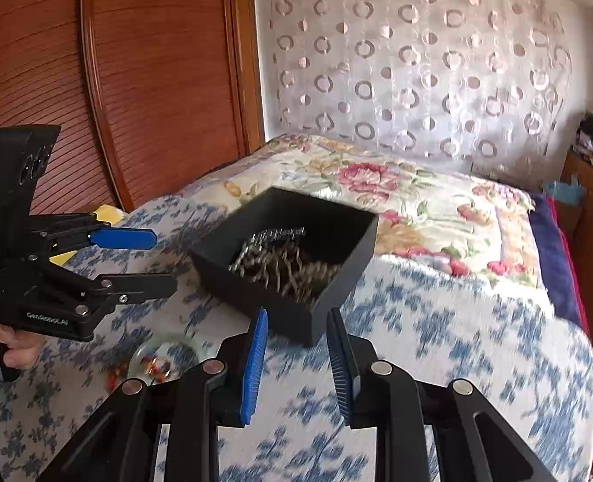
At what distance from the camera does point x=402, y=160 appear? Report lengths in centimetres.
121.3 centimetres.
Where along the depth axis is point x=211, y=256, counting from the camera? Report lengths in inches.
Roughly 9.9 inches.
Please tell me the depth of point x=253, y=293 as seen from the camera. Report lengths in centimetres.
19.8 centimetres.
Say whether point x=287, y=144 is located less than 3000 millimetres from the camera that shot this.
yes
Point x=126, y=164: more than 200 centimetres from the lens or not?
no
